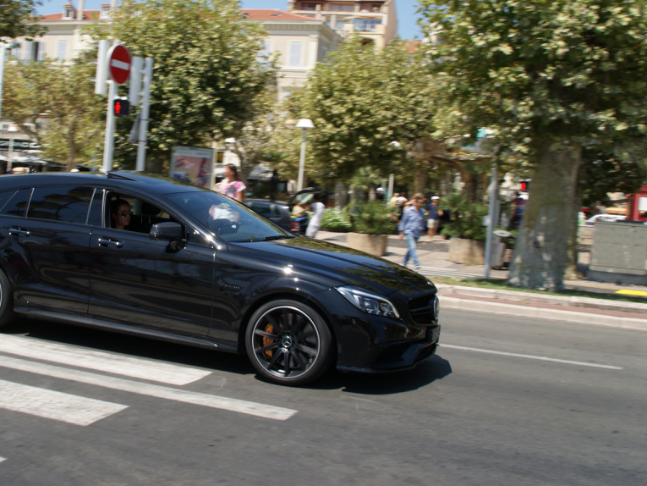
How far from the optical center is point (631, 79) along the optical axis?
12801mm

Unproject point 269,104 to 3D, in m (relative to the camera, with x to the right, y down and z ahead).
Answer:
(-3.10, -7.93, 42.28)

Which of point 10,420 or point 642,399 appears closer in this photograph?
point 10,420

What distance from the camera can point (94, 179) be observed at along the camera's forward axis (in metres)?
6.73

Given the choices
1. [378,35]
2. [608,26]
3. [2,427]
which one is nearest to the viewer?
[2,427]

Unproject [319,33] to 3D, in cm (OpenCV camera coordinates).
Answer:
(-36, -1719, 6072)

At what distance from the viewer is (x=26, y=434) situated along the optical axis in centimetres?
440

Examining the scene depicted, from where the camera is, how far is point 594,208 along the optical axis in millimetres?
22808

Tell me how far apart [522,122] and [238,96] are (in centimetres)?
1507

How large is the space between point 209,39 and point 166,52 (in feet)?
5.15

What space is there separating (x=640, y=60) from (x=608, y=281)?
8.35 meters

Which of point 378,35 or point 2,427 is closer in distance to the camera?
point 2,427

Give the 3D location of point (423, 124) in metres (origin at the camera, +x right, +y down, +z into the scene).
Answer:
(4.44, -5.37, 34.01)

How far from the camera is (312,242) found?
22.3 feet

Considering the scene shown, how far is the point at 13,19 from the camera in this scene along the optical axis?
756 inches

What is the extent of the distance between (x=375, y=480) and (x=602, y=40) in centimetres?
1004

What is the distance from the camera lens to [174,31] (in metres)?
25.0

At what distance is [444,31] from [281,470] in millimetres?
10313

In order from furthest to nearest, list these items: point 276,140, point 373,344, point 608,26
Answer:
point 276,140
point 608,26
point 373,344

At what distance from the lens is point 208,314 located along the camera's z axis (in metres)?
5.97

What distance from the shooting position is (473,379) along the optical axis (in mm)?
6651

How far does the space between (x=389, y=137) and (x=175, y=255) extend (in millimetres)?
28350

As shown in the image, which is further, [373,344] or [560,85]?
[560,85]
